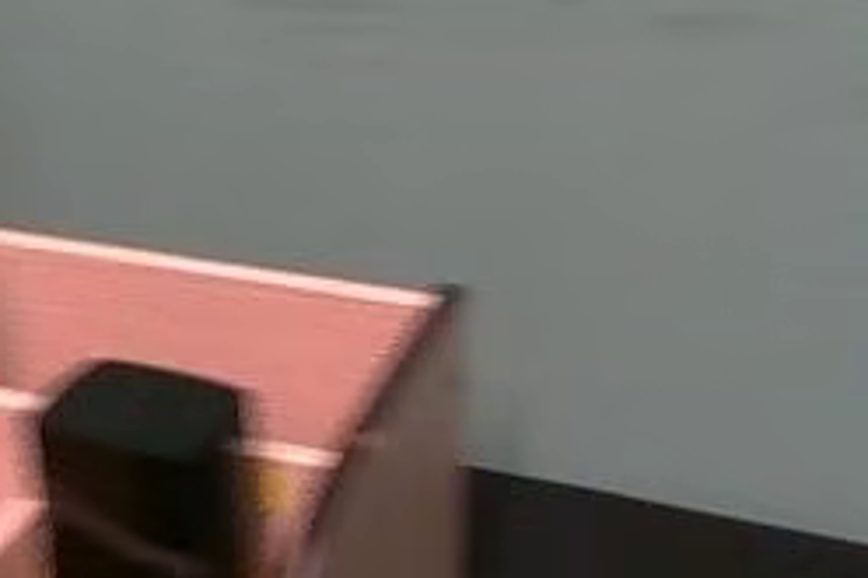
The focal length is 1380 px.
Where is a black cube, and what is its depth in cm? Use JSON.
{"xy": [145, 467], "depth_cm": 24.5}
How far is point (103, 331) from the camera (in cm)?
34.9
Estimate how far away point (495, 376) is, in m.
0.49
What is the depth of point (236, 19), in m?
0.47
